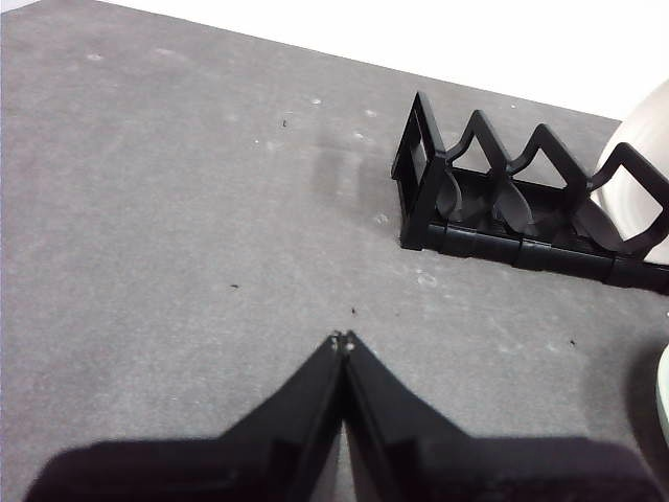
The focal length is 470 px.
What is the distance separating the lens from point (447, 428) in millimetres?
81

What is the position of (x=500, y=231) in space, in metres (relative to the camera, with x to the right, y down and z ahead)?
(0.124, -0.016, 0.372)

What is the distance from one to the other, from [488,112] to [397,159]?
28.0 cm

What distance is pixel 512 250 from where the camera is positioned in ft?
1.18

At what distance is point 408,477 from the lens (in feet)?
0.19

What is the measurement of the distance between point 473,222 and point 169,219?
0.737ft

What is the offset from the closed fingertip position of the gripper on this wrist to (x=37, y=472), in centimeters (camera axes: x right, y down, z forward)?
(-11.8, 5.8, 5.0)

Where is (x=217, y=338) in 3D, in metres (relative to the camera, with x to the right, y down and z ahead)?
(-0.066, 0.046, 0.251)

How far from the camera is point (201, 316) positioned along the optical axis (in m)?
0.26

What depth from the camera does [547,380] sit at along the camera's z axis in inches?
10.92

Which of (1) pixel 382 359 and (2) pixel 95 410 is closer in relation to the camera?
(2) pixel 95 410

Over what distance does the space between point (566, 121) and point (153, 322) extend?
25.45 inches

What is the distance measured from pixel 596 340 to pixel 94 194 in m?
0.35

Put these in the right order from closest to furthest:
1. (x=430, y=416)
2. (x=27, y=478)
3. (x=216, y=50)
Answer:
(x=430, y=416), (x=27, y=478), (x=216, y=50)

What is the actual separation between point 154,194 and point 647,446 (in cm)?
34.0

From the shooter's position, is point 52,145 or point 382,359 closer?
point 382,359

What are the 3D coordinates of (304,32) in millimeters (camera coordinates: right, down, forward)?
(-54, -315, 687)

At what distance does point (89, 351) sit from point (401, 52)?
621 mm

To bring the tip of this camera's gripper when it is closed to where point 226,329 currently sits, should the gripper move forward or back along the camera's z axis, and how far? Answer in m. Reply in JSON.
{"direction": "forward", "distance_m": 0.124}

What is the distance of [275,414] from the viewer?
86 millimetres

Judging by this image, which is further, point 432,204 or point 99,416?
point 432,204

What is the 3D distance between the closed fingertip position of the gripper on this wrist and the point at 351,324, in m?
0.15

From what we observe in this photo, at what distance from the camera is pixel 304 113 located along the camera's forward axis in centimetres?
50.7

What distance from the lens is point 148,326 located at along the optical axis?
0.811 feet

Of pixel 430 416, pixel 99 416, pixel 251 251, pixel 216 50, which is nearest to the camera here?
pixel 430 416

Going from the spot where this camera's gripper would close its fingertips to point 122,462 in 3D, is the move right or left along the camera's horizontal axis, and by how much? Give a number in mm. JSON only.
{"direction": "left", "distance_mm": 25}

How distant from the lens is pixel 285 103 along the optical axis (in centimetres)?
51.6
